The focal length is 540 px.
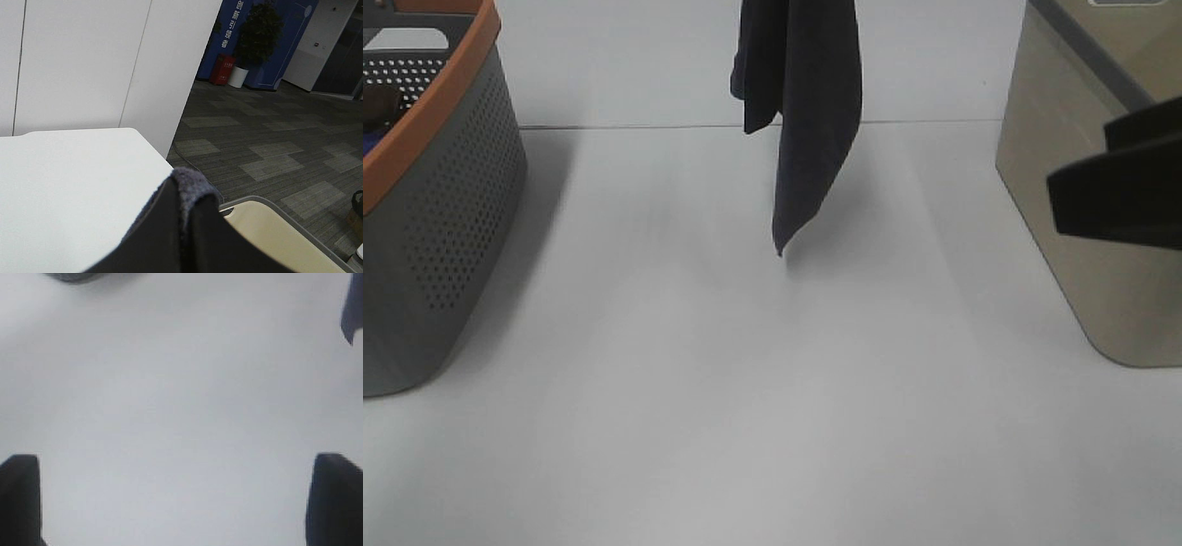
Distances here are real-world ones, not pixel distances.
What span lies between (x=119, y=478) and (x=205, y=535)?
8.1 centimetres

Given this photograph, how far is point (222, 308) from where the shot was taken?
499 mm

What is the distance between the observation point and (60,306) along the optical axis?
525 mm

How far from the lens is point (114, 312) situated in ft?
1.682

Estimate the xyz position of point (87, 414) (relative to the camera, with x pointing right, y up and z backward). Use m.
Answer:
(-0.080, -0.004, -0.467)

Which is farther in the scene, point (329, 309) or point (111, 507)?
point (329, 309)

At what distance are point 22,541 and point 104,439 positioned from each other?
1.140 ft

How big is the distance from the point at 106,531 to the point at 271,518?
0.123m

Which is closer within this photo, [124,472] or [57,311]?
[124,472]

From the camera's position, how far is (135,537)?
0.414 metres

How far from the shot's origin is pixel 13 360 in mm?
505

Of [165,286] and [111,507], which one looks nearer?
[111,507]

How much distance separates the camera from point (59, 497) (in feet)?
1.429

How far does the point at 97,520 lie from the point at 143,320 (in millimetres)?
186

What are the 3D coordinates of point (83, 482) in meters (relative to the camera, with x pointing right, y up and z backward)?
(-0.078, -0.057, -0.439)

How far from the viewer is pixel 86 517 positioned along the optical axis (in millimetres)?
426

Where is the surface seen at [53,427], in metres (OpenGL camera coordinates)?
(-0.108, -0.015, -0.466)

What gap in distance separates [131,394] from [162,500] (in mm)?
98

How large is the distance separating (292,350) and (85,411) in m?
0.186

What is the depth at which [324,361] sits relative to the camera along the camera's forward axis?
1.508ft

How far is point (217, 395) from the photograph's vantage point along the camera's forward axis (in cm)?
45.8
